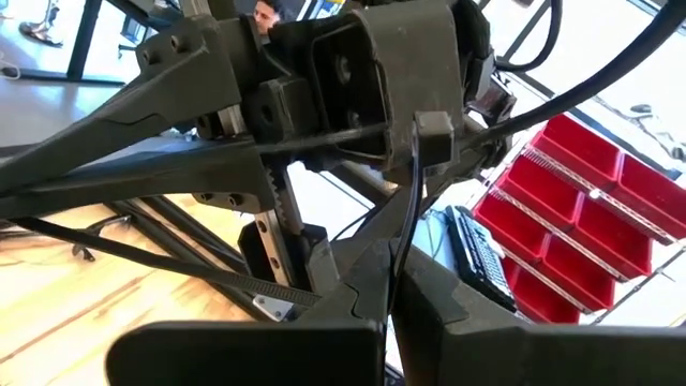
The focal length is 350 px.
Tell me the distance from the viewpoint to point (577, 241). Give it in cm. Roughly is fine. I'd estimate 144 centimetres.
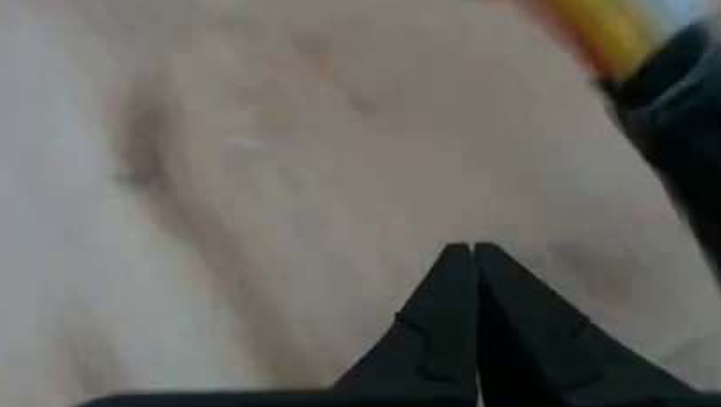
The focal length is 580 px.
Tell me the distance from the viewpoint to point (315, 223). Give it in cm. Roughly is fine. I'd estimate 12 centimetres.
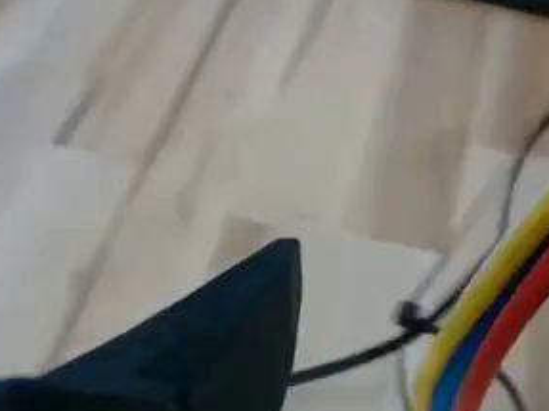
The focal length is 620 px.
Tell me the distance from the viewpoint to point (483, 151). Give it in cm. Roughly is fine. I'd estimate 25 centimetres.
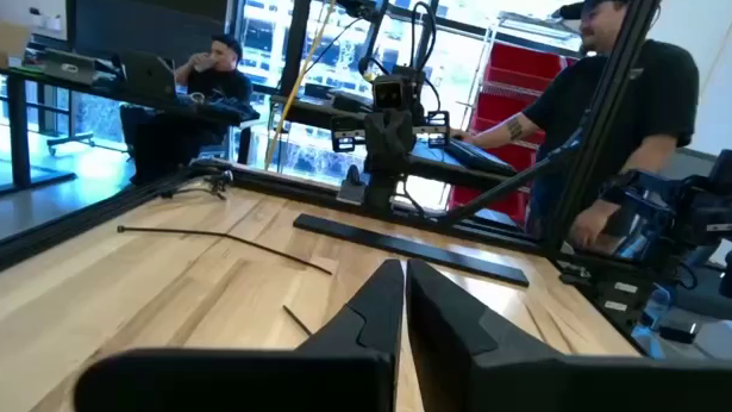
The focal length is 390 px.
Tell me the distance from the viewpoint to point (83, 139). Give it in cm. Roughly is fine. I'd estimate 315 centimetres.
